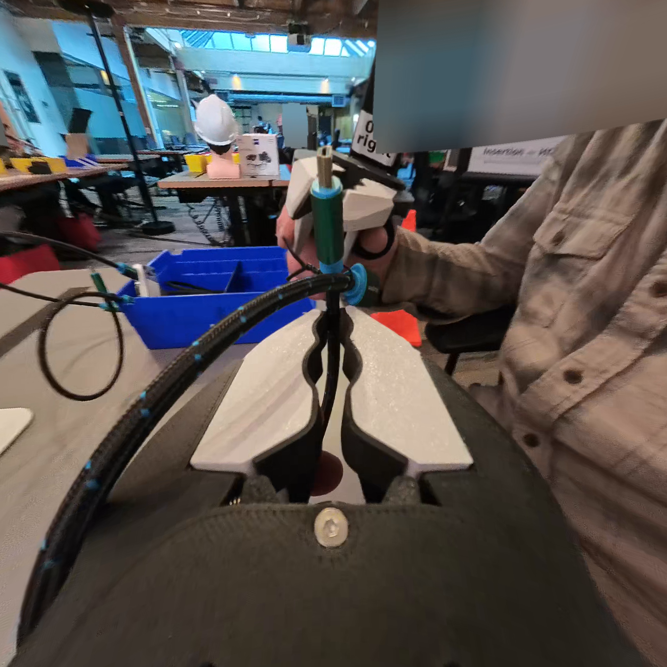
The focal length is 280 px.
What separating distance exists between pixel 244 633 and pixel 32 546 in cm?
34.7

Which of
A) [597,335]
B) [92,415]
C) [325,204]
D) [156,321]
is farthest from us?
[156,321]

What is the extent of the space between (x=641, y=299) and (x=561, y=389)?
8.5 cm

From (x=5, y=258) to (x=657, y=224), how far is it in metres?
3.12

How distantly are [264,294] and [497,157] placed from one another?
0.72 meters

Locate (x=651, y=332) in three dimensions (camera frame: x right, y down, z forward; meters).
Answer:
(0.230, -0.001, 0.202)

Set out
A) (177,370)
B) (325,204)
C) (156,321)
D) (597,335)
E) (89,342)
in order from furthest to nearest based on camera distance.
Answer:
(89,342)
(156,321)
(597,335)
(325,204)
(177,370)

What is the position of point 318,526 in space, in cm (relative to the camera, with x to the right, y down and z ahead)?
(-0.3, 3.4, 5.0)

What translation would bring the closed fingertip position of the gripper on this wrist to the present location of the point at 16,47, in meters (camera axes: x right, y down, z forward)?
(-5.277, -4.757, 4.520)

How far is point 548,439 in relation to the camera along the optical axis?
24.6cm

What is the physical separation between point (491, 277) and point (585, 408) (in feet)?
0.59

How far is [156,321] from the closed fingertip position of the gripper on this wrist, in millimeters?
389

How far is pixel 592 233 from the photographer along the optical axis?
0.24 meters

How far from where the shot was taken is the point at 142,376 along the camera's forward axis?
0.41 m

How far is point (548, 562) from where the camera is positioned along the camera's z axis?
0.05 meters

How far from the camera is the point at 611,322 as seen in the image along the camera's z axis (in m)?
0.22

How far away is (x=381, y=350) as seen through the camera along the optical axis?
9.7 cm

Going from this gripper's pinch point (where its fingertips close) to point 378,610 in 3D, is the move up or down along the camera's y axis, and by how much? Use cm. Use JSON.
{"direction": "down", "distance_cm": 5.0}

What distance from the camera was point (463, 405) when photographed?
0.08m

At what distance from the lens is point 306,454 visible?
71 mm

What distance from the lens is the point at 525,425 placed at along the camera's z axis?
26.1 cm

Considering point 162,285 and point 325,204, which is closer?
point 325,204

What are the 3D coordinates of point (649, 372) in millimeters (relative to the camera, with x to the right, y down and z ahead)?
(225, 28, 199)

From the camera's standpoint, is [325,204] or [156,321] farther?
[156,321]

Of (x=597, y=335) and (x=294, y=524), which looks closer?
(x=294, y=524)

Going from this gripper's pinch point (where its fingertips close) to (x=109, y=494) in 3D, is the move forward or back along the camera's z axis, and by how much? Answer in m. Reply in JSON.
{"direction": "back", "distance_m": 0.087}

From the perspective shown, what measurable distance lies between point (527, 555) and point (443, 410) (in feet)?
0.11
